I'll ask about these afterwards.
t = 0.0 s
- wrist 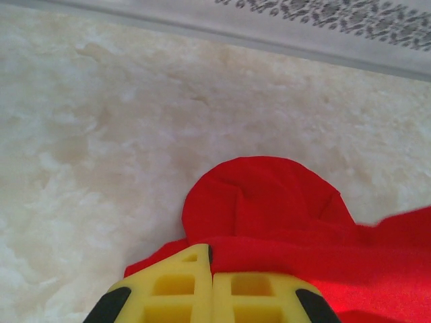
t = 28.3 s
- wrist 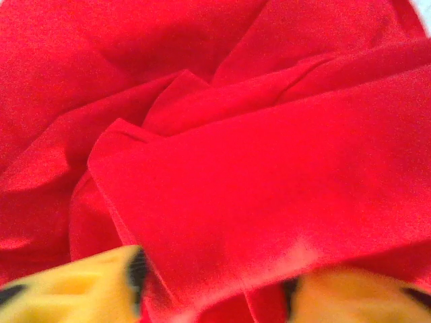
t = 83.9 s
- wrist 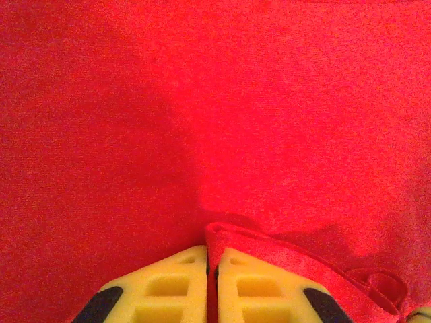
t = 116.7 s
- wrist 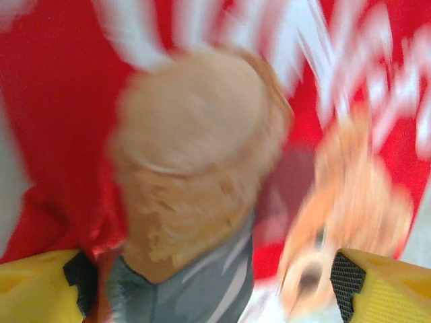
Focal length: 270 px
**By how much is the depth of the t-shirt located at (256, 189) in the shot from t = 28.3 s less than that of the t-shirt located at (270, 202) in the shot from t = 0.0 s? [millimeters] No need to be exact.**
201 millimetres.

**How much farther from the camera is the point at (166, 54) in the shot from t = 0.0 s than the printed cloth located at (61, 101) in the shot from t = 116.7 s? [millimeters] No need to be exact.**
309 millimetres.

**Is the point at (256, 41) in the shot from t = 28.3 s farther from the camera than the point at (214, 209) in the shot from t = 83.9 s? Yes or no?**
Yes.

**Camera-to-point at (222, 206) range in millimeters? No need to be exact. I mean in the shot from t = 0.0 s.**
304 millimetres.

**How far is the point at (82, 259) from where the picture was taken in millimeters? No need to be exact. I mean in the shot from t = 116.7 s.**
86 millimetres.

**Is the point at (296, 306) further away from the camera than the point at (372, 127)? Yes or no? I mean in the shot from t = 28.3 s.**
No.

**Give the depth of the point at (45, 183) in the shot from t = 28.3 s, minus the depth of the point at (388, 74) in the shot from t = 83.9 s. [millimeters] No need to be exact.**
45 millimetres.

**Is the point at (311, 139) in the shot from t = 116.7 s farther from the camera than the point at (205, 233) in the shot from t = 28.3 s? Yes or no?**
Yes.

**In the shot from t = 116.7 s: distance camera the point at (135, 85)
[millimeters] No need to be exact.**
77 millimetres.

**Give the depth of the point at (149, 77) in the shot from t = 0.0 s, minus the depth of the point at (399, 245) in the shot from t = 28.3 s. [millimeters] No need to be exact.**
281 millimetres.

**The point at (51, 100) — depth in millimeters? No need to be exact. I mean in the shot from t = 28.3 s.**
183 millimetres.

